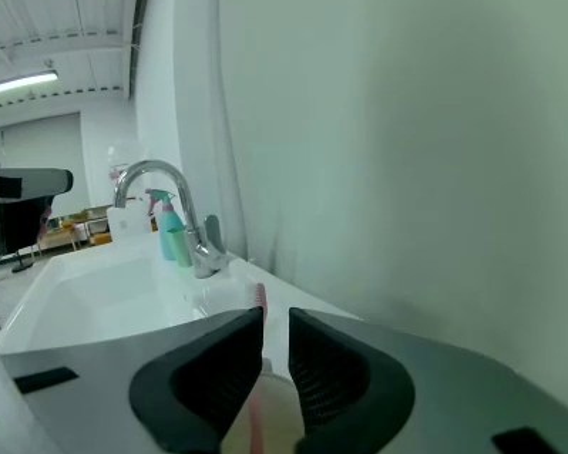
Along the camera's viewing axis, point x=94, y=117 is 319.6 centimetres out.
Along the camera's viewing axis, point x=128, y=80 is 278.1 centimetres out.
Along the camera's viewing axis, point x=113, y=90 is 327.5 centimetres out.
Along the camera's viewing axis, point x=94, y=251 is 68.3 centimetres out.
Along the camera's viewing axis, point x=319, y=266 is 48.3 centimetres out.
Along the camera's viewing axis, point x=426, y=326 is 30.4 centimetres out.
